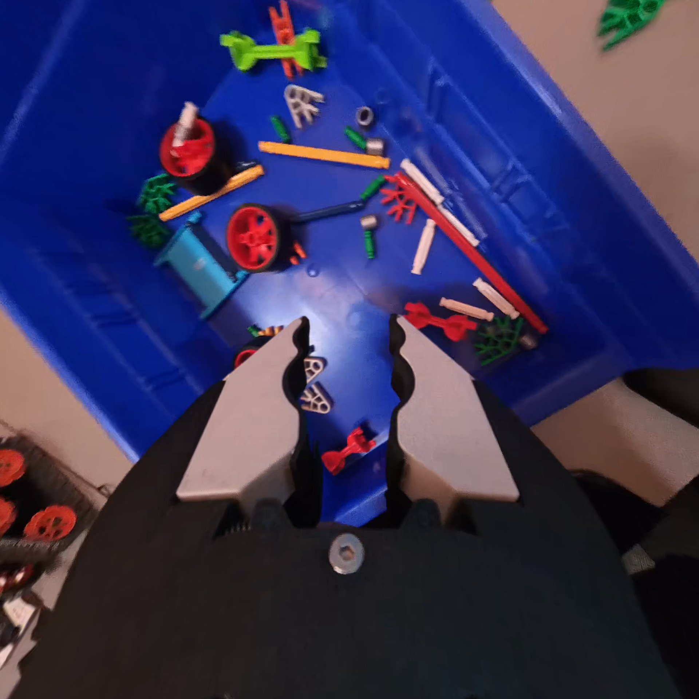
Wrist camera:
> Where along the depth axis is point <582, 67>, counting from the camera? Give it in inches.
Roughly 6.2 in.
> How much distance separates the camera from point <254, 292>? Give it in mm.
Roughly 221 mm.
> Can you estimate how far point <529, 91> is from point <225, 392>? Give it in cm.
Roughly 12.5 cm.
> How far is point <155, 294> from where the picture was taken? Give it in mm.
Roughly 210 mm.
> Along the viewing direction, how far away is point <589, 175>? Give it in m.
Roughly 0.087 m.
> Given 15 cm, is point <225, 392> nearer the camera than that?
Yes.
